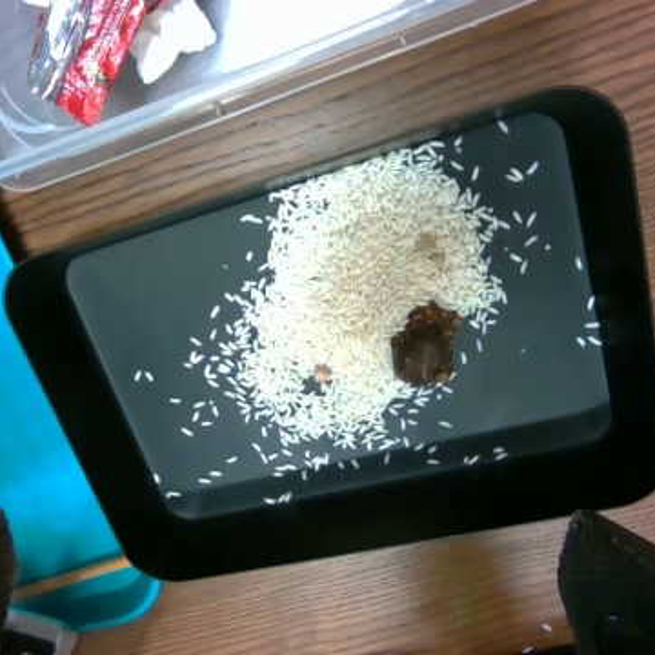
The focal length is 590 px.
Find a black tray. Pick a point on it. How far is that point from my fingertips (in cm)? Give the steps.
Where the fingertips would meet: at (283, 542), depth ≈ 9.5 cm
Black tray: at (557, 401), depth ≈ 29.8 cm
Forward = object depth − fingertip depth = 29.8 − 9.5 = 20.3 cm
Right of the fingertips ≈ 13.9 cm
Down from the fingertips ≈ 0.4 cm
Straight-line distance = √(forward² + right² + down²) = √(20.3² + 13.9² + 0.4²) = 24.6 cm
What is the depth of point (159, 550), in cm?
33.9
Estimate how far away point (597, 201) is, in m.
0.255
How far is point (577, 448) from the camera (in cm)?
30.4
